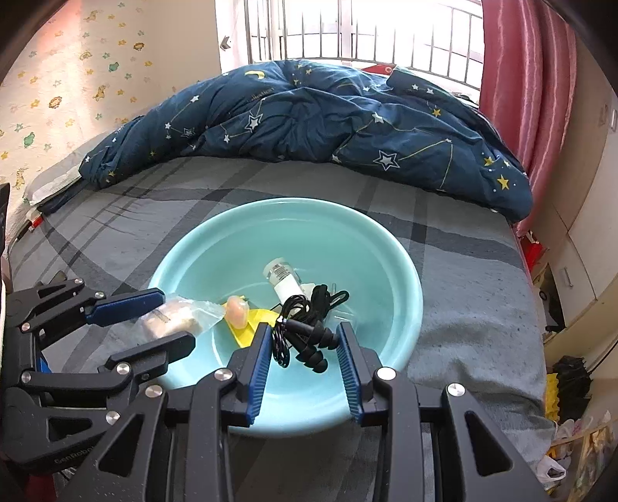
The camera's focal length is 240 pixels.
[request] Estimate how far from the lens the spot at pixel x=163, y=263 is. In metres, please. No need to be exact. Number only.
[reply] 0.23
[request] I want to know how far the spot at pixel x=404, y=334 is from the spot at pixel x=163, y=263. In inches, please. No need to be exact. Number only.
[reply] 10
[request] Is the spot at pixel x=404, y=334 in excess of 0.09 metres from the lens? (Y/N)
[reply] Y
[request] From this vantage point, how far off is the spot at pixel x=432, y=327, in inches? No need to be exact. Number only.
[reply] 10
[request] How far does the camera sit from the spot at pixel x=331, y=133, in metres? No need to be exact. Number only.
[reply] 0.50
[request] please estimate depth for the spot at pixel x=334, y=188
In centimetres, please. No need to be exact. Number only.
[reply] 49
